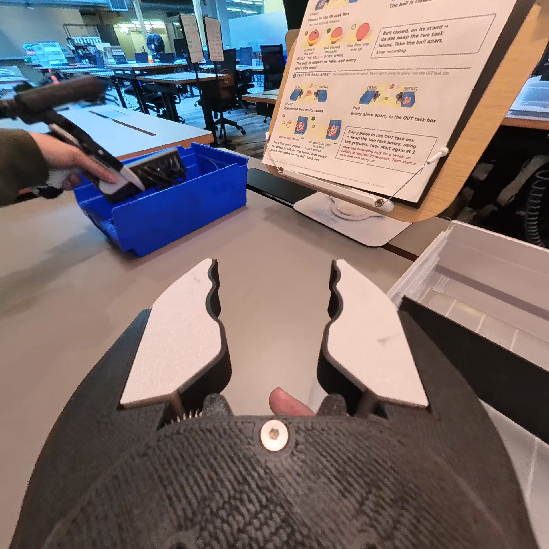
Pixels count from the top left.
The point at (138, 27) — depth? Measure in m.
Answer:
4.883
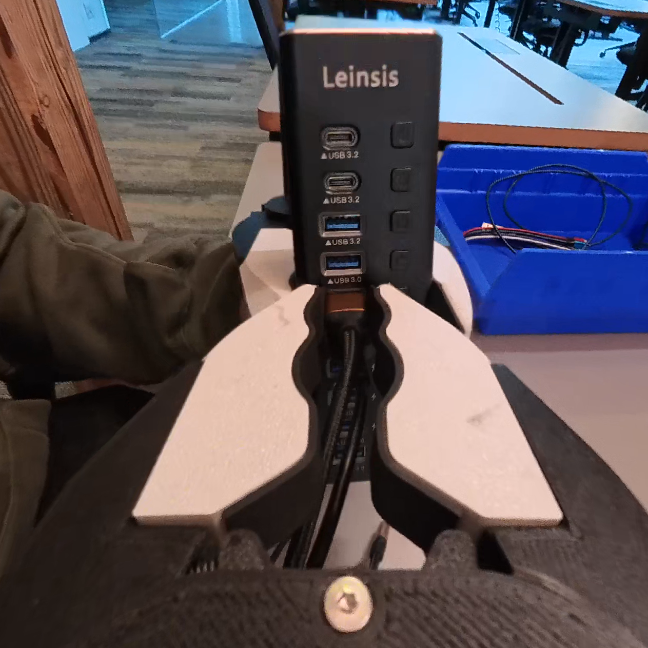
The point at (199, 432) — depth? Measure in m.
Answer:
0.079
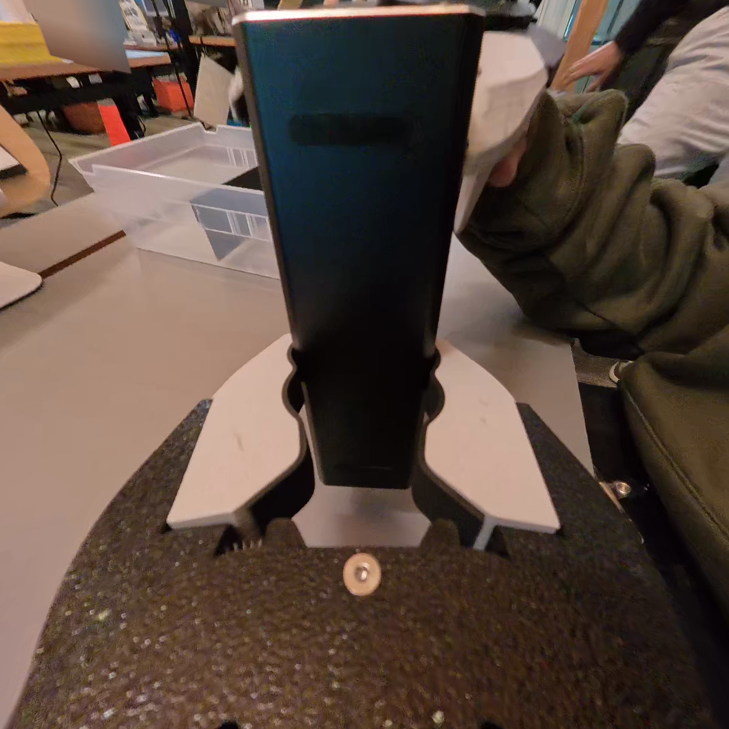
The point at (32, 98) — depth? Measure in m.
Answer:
1.241
